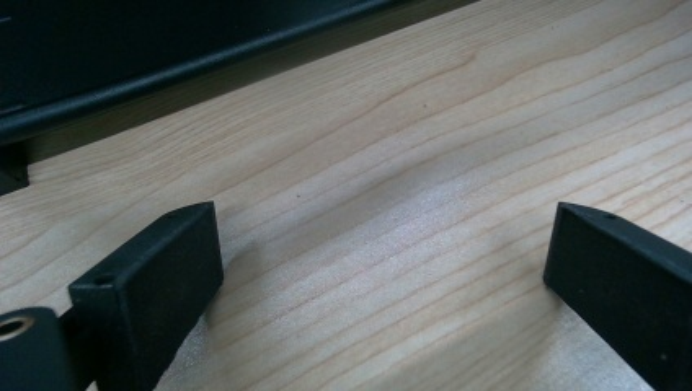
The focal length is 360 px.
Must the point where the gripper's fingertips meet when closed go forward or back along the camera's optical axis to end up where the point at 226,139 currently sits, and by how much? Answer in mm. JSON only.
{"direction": "forward", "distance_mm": 25}

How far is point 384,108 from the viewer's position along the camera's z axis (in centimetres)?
14.6

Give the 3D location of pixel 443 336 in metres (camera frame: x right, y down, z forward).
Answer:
(0.031, 0.045, 0.113)

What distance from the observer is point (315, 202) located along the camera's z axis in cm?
12.9

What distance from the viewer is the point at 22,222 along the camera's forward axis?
12.3cm

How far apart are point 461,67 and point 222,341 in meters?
0.14

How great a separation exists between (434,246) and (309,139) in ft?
0.21

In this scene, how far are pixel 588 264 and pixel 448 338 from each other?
0.162ft

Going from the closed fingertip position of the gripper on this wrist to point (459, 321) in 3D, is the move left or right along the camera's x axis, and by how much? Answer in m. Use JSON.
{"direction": "right", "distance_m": 0.027}

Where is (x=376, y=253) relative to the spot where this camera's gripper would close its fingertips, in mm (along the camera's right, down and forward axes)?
(1, 12, 9)

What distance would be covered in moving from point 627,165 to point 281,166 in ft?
0.44

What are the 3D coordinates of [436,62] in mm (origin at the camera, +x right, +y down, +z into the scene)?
(40, -59, 155)

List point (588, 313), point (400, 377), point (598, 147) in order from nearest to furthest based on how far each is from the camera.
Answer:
1. point (588, 313)
2. point (400, 377)
3. point (598, 147)

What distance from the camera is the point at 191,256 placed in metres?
0.08

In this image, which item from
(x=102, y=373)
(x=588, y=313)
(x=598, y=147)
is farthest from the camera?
(x=598, y=147)

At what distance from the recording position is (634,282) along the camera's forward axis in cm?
7.1

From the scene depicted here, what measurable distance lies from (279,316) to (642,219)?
0.439 ft

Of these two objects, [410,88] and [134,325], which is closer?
[134,325]

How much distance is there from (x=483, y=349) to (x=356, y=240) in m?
0.05

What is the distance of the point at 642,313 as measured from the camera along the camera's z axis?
70mm

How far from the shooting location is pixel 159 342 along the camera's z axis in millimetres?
68

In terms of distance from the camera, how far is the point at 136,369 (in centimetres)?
6.2

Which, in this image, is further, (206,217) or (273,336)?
(273,336)

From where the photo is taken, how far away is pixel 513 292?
0.12 metres

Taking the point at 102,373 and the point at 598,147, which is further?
the point at 598,147

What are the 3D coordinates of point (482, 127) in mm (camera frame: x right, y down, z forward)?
(55, -28, 143)

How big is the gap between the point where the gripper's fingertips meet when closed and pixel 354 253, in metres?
0.02
